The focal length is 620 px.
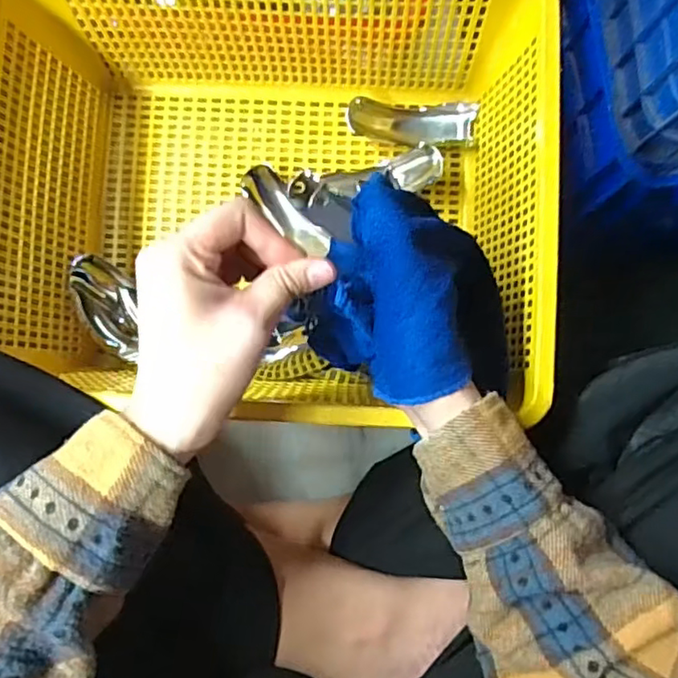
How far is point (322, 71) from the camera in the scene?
530 millimetres

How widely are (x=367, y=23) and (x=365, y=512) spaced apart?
1.278ft

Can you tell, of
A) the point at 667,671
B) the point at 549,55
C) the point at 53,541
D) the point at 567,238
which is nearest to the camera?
the point at 53,541

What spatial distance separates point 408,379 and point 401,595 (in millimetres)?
184

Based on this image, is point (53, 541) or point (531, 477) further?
point (531, 477)

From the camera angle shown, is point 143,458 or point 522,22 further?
point 522,22

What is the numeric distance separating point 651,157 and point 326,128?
0.372m

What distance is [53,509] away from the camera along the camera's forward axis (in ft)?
0.934

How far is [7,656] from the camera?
28.3cm

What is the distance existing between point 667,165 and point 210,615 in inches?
25.24

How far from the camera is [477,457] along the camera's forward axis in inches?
13.27

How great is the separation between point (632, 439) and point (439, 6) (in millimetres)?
362

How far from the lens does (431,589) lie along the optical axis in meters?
0.432

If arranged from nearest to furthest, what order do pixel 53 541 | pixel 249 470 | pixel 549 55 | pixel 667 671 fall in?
pixel 53 541 → pixel 667 671 → pixel 549 55 → pixel 249 470

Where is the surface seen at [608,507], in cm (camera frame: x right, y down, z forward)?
(16.8, 10.5, 39.0)

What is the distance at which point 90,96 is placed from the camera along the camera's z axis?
1.721 feet

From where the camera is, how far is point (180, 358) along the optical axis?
299 mm

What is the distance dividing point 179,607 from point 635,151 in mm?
629

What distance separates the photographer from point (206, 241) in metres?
0.297

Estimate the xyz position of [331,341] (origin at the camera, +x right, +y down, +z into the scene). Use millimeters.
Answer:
(-5, 1, 374)

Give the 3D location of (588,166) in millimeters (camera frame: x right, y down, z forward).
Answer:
(310, -214, 776)

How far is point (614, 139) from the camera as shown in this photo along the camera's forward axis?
714 millimetres

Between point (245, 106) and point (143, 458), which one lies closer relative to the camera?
point (143, 458)
